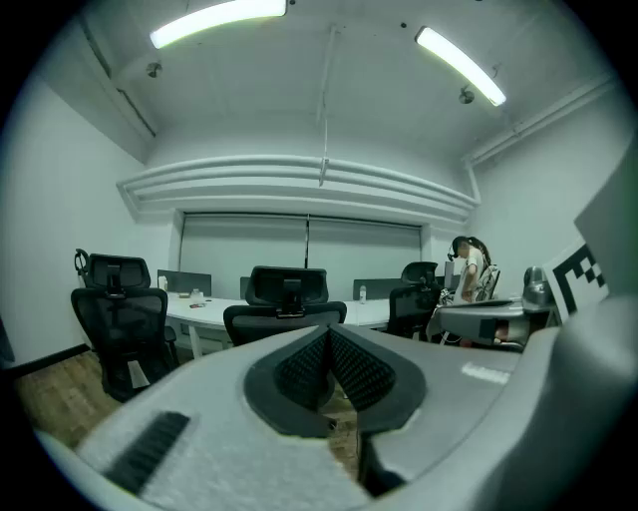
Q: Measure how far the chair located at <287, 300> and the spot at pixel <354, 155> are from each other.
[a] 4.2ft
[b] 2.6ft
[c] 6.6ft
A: c
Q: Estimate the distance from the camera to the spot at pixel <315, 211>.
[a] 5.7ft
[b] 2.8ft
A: a
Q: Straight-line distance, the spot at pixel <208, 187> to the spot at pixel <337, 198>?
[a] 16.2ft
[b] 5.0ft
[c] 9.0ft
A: b
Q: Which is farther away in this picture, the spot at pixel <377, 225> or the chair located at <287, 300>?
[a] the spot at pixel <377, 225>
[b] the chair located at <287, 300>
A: a
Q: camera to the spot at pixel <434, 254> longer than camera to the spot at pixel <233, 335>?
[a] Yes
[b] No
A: a
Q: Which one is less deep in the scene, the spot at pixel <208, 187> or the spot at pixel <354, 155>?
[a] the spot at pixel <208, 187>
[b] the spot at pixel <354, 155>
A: a
